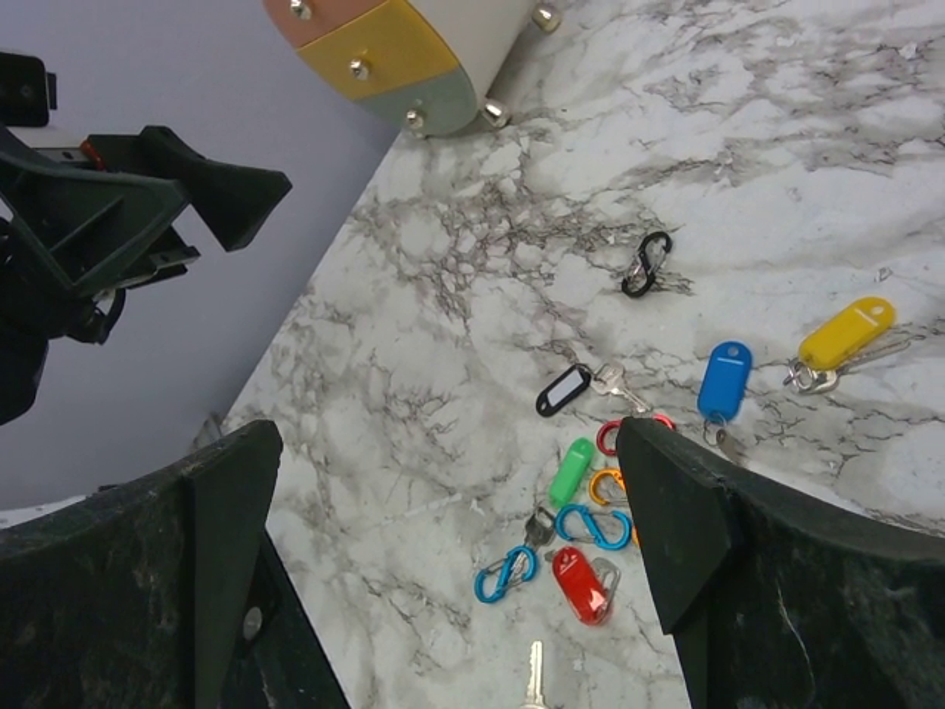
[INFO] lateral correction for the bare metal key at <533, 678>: right
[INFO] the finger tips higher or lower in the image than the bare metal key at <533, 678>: higher
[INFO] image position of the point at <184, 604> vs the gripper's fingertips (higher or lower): lower
